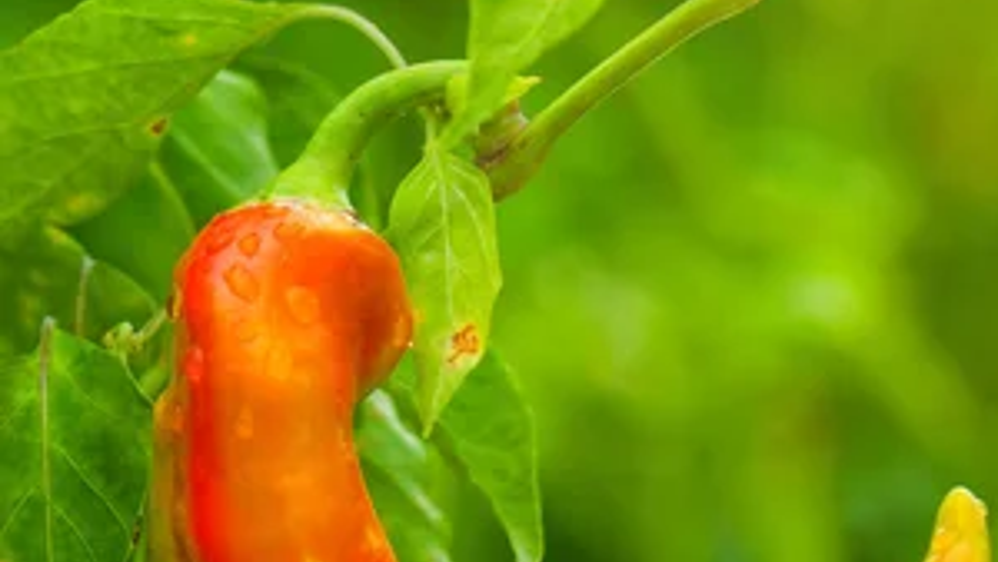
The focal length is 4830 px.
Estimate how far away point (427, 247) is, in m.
0.55
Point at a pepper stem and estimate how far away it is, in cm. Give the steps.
Location: (360, 128)
Opposite edges: (274, 197), (464, 61)
Apparent span = √((464 - 274)² + (197 - 61)²) = 234 px
Actual span ≈ 2.7 cm
Distance from the camera = focal length × actual span / apparent span = 4830 × 2.7 / 234 = 55.7 cm
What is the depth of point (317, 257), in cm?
54.8
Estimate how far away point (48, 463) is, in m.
0.57
